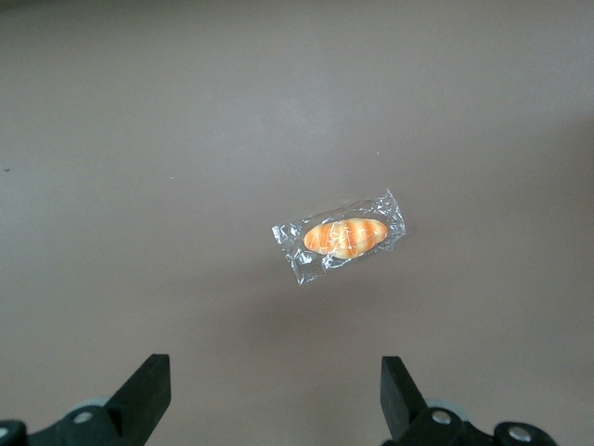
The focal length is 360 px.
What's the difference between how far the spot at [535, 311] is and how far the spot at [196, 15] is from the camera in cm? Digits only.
8.3
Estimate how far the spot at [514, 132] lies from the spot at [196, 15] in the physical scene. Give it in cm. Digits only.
52.9
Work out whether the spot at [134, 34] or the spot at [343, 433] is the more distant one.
spot at [343, 433]
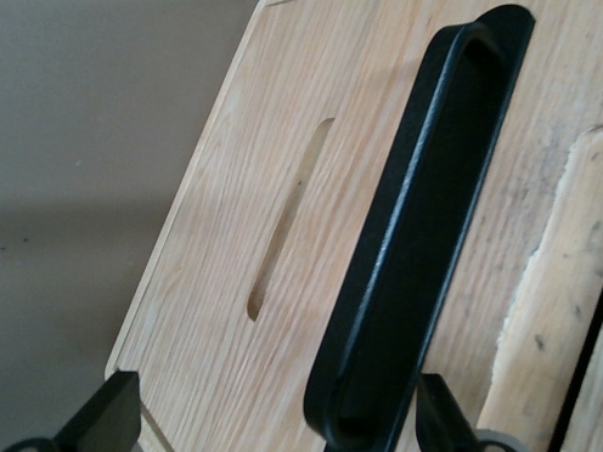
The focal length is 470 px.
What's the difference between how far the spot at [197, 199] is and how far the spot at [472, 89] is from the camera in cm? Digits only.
18.1
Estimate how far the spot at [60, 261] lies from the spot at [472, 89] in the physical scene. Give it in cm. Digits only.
29.6
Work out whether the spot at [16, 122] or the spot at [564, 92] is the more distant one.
spot at [16, 122]
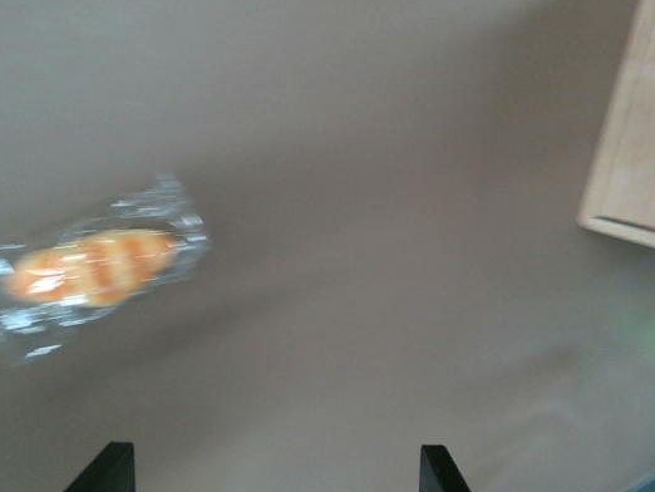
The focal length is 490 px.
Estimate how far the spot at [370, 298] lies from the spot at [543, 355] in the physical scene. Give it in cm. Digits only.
31.9
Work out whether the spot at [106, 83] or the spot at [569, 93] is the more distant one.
spot at [569, 93]
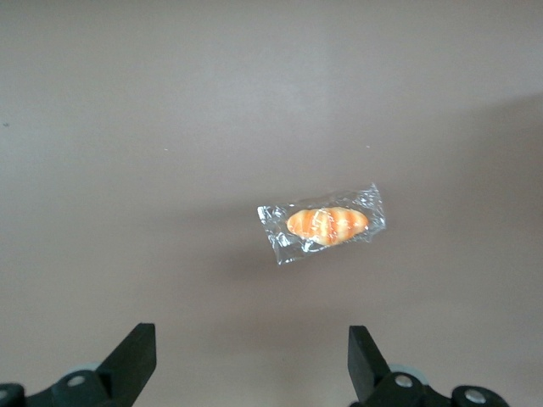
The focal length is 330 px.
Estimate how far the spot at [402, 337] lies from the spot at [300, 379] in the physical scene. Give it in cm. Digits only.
21.0
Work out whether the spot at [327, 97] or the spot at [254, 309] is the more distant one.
spot at [254, 309]
